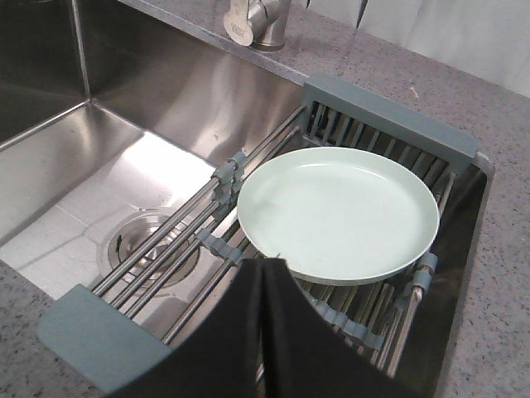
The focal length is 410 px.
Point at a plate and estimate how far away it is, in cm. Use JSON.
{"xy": [339, 211], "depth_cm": 37.7}
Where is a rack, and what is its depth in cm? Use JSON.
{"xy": [99, 336], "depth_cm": 20.4}
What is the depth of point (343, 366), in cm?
6.8
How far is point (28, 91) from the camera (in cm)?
56.8
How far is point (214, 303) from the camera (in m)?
0.395
